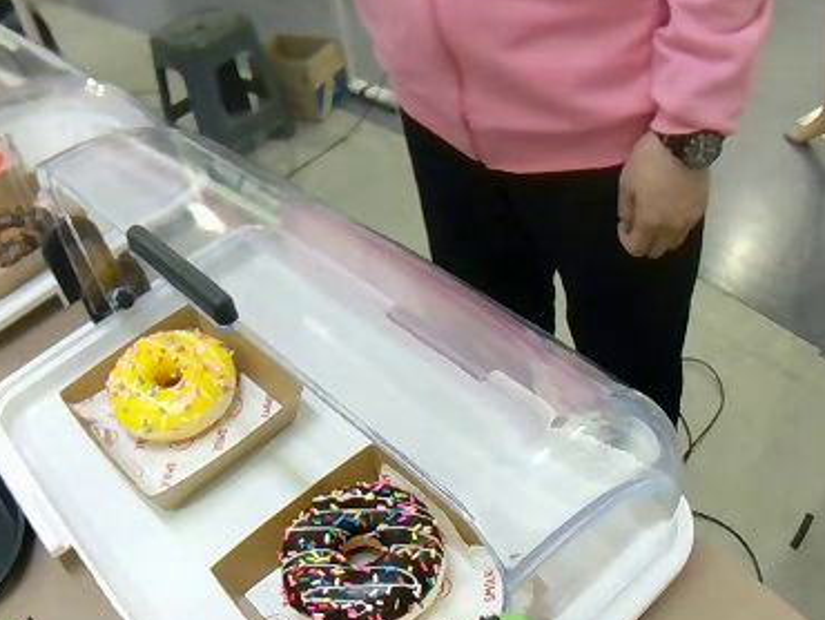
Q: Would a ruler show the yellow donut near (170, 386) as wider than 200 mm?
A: Nope.
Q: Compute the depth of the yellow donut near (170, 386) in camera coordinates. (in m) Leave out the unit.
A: 0.579
